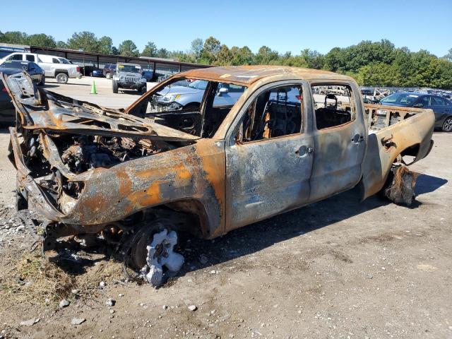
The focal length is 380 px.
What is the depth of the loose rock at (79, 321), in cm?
282.2
